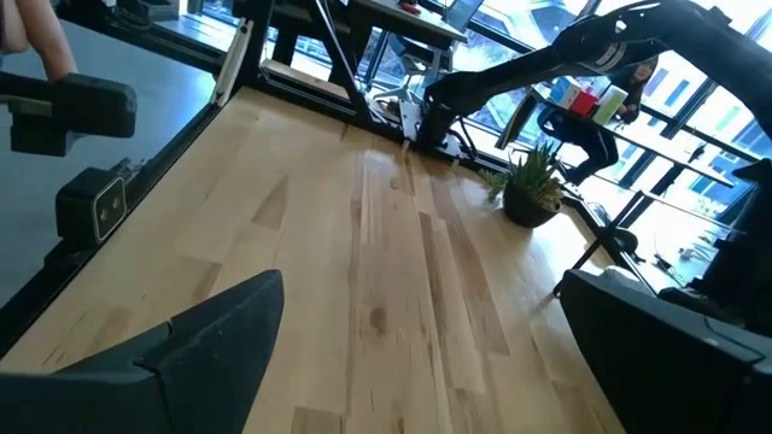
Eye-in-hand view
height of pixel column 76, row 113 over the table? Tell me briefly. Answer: Its height is 4.6 inches.
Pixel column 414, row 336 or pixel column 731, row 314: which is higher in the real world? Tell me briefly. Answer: Pixel column 731, row 314 is higher.
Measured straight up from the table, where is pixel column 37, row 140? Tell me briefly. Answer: It's 3.5 inches up.
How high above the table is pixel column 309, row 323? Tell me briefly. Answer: Its height is 0.0 inches.
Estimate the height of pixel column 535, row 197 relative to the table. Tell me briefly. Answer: Its height is 2.4 inches.
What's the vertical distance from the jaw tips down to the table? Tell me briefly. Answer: The drop is 8.7 inches.
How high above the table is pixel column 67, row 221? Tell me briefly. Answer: Its height is 1.2 inches.
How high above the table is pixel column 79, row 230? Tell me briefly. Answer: Its height is 1.0 inches.
